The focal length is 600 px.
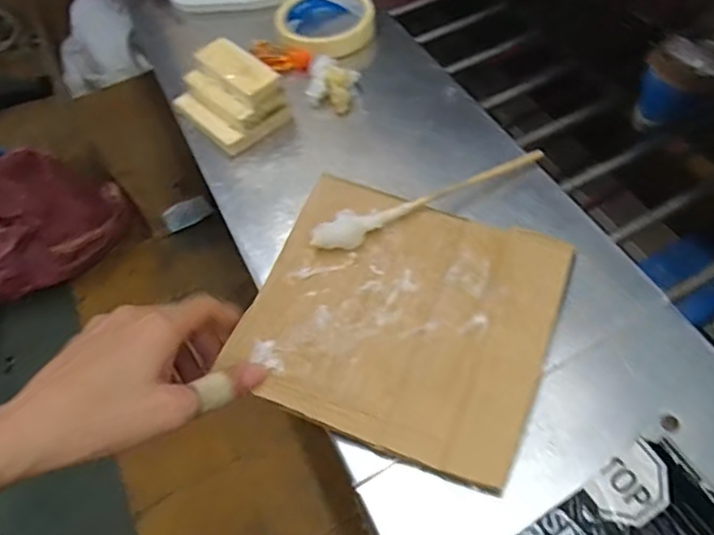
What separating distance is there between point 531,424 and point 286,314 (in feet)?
0.567

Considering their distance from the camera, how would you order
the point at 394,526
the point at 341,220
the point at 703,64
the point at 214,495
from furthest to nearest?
the point at 214,495, the point at 703,64, the point at 341,220, the point at 394,526

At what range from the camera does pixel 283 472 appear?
1.165m

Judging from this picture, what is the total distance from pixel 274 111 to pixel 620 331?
333 millimetres

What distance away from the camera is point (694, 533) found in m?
0.312

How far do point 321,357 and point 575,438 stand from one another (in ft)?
0.539

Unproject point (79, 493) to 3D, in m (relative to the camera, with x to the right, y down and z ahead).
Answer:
(-0.526, 0.429, 1.225)

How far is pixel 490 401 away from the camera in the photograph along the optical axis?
1.193ft

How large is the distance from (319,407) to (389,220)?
0.144 metres

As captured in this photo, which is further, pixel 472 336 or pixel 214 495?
pixel 214 495

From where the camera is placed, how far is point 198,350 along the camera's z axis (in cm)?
39.8

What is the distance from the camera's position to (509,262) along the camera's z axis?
0.413 m

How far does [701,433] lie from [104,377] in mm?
333

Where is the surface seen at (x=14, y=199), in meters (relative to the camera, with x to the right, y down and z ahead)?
(-0.781, -0.158, 1.445)

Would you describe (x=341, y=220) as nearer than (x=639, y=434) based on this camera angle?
No

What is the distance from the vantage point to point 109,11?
1287mm

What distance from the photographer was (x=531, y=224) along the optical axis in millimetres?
448

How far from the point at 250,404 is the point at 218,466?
128 mm

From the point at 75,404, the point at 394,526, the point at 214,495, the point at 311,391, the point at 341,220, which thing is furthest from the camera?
the point at 214,495

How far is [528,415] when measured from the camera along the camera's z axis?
1.197ft

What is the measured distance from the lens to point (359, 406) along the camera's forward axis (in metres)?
0.376

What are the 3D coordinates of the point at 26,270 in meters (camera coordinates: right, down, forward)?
(-0.751, 0.004, 1.448)
